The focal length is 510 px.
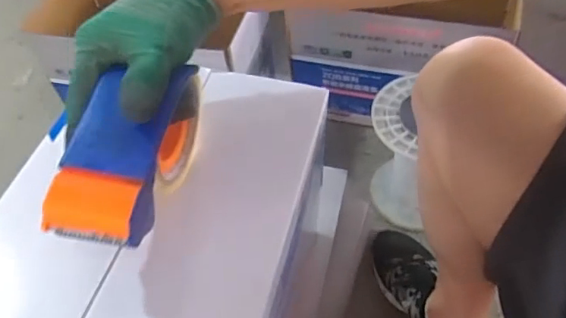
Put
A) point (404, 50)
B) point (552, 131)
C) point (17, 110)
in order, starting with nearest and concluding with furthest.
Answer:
1. point (552, 131)
2. point (404, 50)
3. point (17, 110)

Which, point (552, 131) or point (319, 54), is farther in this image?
point (319, 54)

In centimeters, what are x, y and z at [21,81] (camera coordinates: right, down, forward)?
(-65.4, -19.5, 128.7)

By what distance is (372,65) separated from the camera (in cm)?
95.8

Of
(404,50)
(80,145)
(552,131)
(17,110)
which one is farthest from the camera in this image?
(17,110)

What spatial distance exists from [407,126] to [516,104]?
33.0 cm

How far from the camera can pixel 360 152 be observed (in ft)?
3.464

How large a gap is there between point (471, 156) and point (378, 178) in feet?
1.657

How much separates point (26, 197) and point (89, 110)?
13.0cm

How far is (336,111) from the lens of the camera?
3.539 ft

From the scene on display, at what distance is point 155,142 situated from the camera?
327 millimetres

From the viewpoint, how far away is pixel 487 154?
1.570ft

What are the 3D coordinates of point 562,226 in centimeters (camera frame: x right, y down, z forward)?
(25.2, 6.1, 46.3)

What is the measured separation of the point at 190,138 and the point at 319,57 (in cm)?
60.0

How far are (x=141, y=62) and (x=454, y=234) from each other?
390 mm

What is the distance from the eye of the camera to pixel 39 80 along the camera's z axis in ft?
4.218

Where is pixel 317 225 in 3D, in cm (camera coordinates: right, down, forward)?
(4.7, 9.1, 70.1)

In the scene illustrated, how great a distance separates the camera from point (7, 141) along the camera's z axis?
3.863 feet

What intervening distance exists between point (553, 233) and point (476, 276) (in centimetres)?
15.3

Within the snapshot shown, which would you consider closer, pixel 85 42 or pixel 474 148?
pixel 85 42

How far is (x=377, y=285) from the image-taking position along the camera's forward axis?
86.3cm

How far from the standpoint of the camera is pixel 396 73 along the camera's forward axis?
950 millimetres
